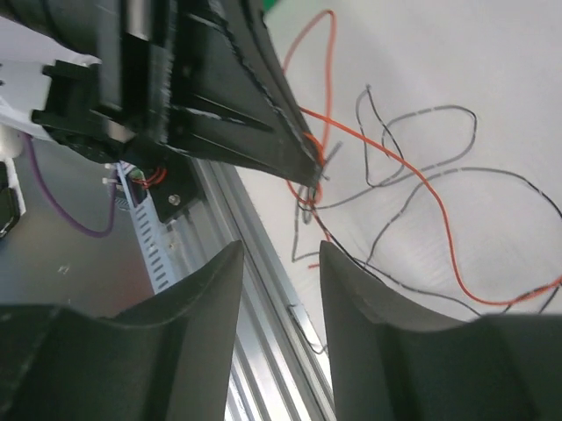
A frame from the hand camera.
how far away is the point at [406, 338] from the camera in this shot Roughly 5.2 cm
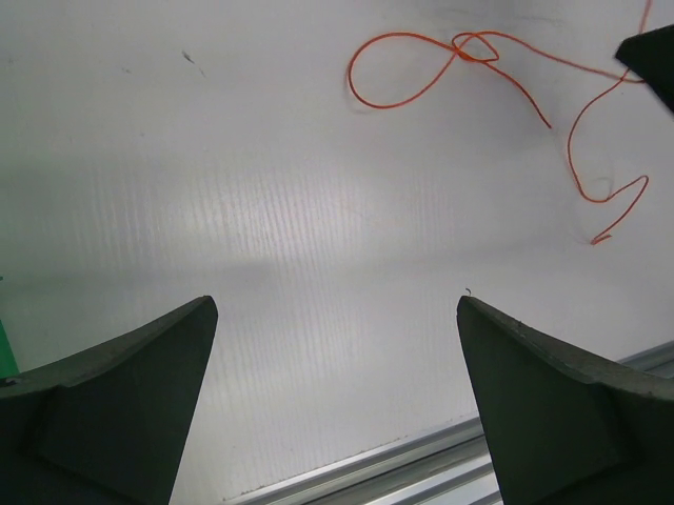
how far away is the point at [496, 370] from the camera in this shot Roughly 11.5 cm
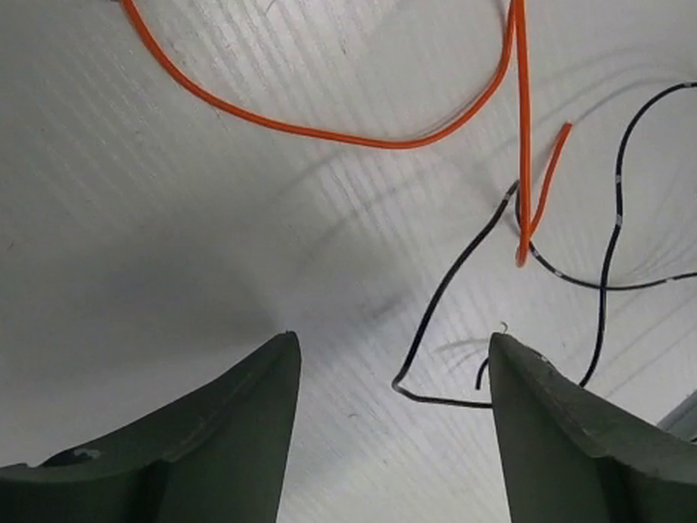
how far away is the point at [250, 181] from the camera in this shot Roughly 14.4 cm
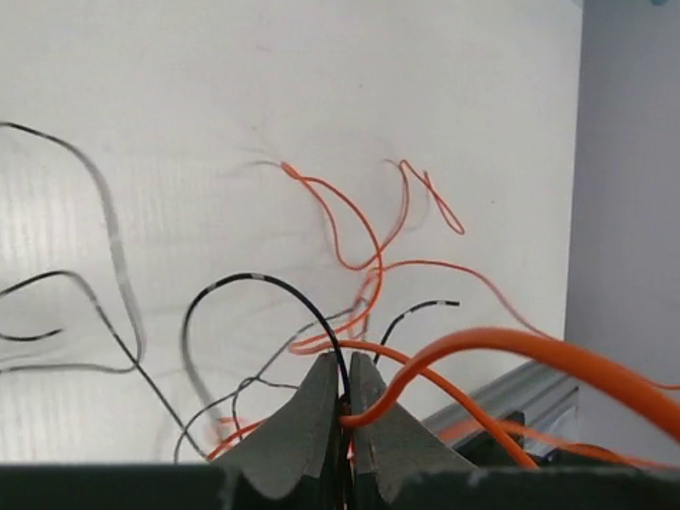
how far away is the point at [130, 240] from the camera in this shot Roughly 26.4 cm
